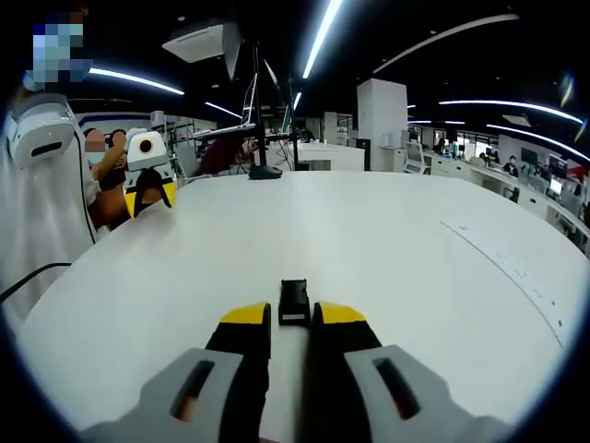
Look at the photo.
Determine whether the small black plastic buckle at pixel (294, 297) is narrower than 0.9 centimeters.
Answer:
no
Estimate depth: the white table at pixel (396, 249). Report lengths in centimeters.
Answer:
19.2 centimeters or so.
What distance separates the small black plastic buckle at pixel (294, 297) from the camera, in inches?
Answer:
Roughly 5.0 inches.
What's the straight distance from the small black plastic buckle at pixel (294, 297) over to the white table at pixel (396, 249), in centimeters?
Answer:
Approximately 13.2 centimeters.
